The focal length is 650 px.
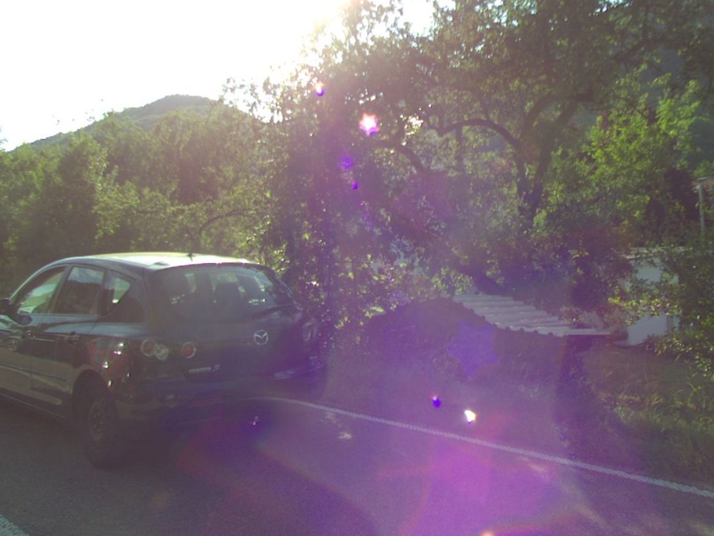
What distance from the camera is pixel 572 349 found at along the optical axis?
27.0 feet

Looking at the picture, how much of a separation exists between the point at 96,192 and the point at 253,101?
7930 millimetres

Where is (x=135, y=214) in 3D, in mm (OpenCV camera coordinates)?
(-4150, -995, 12381)

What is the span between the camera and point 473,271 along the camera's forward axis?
11400 millimetres

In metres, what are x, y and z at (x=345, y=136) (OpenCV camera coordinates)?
(-0.15, -1.84, 9.31)

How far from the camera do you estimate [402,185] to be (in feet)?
32.2

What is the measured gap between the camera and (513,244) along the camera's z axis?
10.9m

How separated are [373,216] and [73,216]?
11.8 meters

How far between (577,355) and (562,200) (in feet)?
16.1

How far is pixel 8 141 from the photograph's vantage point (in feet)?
106

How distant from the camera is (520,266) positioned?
10.5 m

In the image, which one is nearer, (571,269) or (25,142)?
(571,269)

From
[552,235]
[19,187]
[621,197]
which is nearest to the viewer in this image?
[621,197]

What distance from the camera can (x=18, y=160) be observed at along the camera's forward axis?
29134mm

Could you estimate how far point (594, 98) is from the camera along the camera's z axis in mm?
9639

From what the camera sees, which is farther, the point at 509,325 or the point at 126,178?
the point at 126,178

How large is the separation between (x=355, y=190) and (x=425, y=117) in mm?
2417

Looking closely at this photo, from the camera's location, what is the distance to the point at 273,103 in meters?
11.9

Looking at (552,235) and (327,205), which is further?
(552,235)

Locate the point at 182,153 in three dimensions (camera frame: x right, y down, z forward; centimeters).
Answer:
(-579, -372, 2188)

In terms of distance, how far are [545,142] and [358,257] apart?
4956mm

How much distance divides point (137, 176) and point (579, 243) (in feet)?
57.5

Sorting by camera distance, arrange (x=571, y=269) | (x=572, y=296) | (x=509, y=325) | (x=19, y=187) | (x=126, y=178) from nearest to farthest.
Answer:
(x=509, y=325) → (x=571, y=269) → (x=572, y=296) → (x=126, y=178) → (x=19, y=187)
